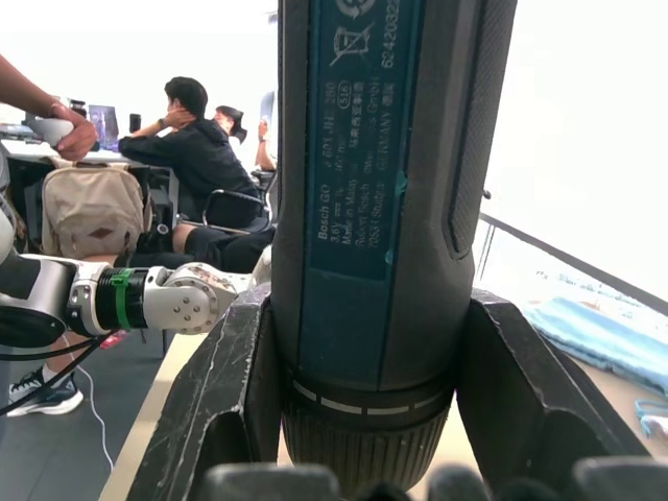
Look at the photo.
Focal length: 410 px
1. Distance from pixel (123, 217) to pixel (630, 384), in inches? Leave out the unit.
51.1
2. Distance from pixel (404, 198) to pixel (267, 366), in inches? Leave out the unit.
1.4
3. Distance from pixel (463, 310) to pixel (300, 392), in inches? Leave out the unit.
1.3
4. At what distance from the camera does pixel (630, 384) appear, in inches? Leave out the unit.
22.4
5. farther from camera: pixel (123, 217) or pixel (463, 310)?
pixel (123, 217)
